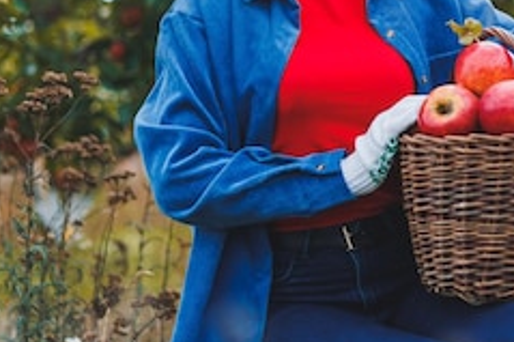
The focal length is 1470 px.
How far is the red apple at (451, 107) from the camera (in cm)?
221.5
